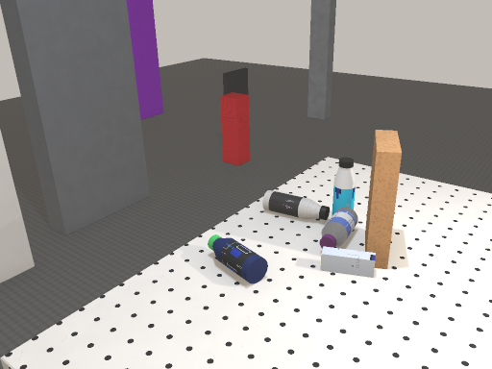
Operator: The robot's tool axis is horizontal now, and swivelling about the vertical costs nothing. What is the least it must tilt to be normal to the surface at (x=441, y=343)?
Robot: Roughly 90°
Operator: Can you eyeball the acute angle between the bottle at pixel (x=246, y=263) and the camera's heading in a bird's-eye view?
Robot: Roughly 39°
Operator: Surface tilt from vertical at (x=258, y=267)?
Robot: Roughly 0°
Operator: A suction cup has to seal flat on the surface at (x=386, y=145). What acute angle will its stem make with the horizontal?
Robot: Roughly 90°
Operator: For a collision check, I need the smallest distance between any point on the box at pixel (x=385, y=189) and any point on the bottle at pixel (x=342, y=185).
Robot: Roughly 0.052 m
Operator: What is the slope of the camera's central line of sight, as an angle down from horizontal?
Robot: Roughly 24°
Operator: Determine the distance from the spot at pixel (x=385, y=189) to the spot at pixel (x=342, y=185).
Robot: Roughly 0.180 m
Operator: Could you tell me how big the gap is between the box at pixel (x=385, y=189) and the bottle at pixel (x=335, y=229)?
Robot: Roughly 0.020 m
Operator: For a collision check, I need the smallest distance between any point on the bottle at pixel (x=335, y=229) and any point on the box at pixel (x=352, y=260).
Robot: Roughly 0.024 m
